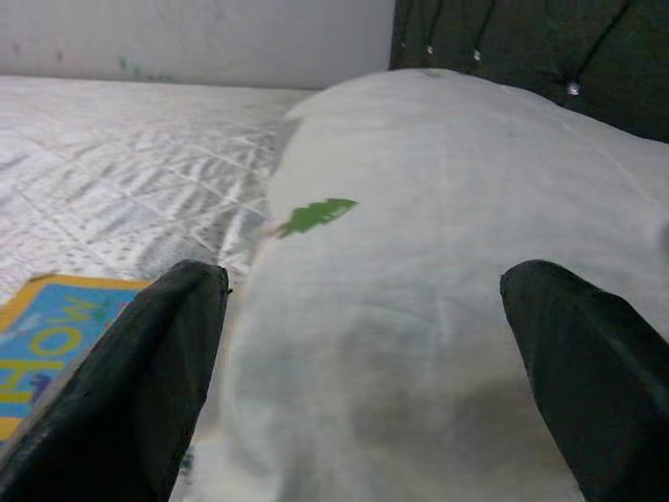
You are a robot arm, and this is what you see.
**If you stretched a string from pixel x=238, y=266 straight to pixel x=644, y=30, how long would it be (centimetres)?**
Estimated: 42.2 centimetres.

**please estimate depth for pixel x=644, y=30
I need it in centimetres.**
Roughly 36.4 centimetres from the viewpoint.

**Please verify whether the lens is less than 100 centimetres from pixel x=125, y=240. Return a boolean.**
True

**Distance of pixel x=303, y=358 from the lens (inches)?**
Somewhere near 8.1 inches.

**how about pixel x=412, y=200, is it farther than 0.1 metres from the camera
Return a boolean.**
True

